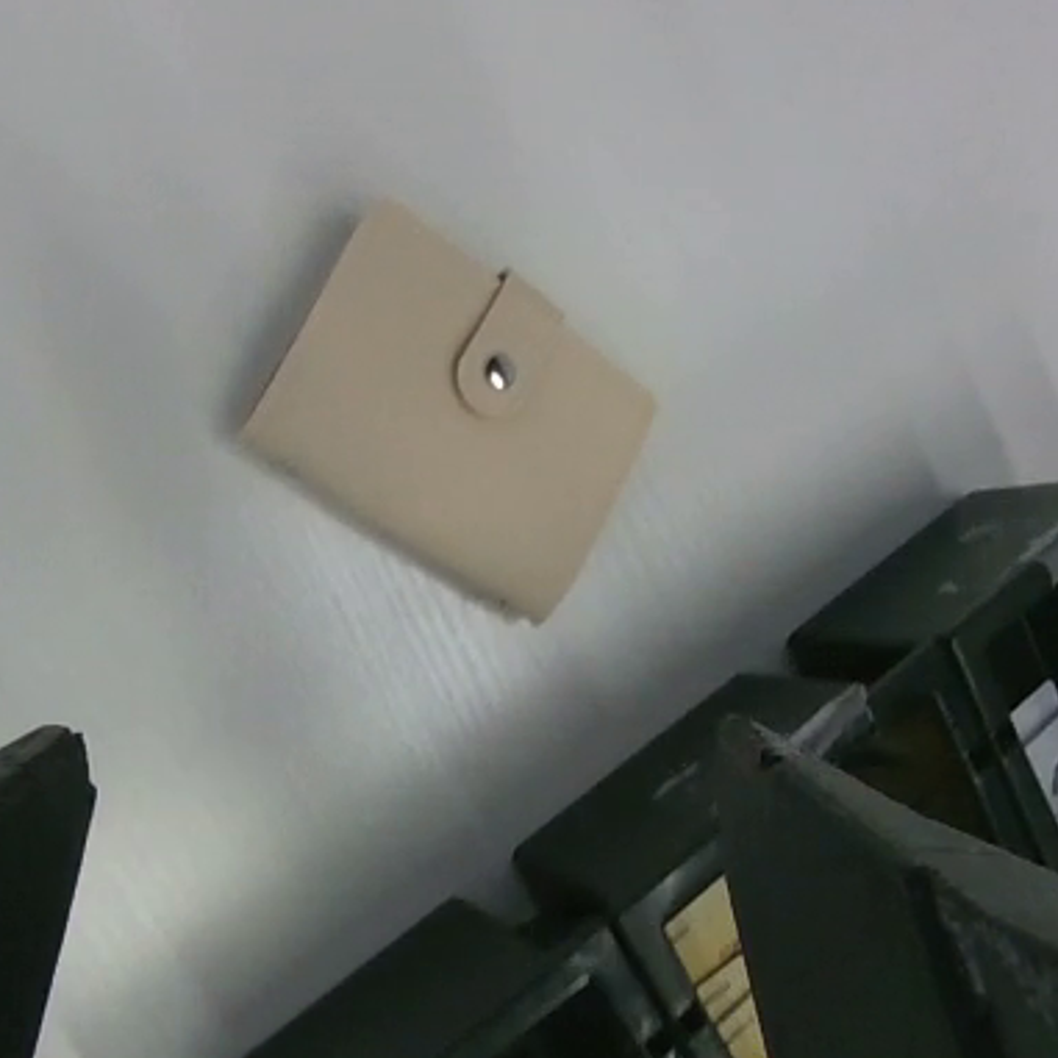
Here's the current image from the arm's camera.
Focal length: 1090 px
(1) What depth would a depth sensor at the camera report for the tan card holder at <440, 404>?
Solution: about 0.297 meters
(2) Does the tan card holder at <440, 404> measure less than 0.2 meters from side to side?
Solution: yep
